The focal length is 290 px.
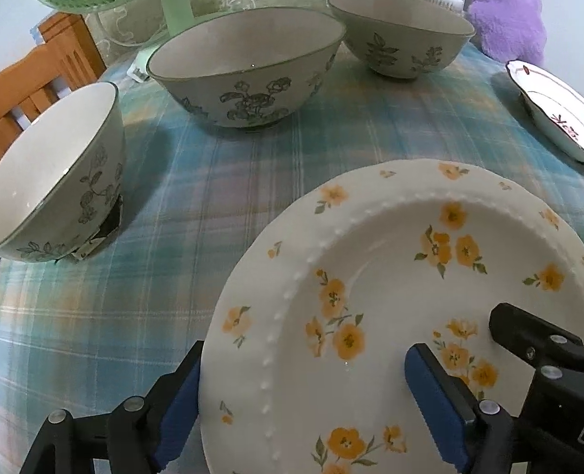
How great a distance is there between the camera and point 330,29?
0.15 metres

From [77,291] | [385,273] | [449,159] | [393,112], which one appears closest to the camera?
[385,273]

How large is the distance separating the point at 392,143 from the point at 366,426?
0.555 feet

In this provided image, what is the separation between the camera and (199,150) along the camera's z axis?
7.68 inches

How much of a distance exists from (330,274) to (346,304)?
0.02 meters

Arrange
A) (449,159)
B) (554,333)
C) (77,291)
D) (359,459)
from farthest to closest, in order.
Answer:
(449,159)
(77,291)
(359,459)
(554,333)

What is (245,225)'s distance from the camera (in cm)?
15.9

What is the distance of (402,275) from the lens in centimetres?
12.6

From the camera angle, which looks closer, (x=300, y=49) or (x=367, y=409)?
(x=367, y=409)

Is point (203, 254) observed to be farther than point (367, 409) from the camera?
Yes

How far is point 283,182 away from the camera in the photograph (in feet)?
0.56

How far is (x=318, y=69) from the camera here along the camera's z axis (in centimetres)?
14.3

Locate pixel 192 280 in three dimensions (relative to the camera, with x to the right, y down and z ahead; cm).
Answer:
(-5.2, 2.2, 14.6)

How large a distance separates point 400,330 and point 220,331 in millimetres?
77

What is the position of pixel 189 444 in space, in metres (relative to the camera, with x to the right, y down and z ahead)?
(-0.049, 0.093, 0.104)

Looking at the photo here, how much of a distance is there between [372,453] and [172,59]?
0.829 ft

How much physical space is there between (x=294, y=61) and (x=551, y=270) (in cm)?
16.5

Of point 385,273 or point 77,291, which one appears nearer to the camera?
point 385,273

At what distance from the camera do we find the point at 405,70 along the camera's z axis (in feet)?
0.65

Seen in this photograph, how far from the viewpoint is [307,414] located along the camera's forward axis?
9.5cm

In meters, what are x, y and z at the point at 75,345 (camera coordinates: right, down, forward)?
(-0.131, 0.060, 0.131)

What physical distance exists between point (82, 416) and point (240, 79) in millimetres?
198

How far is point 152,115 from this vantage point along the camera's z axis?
23.0 centimetres
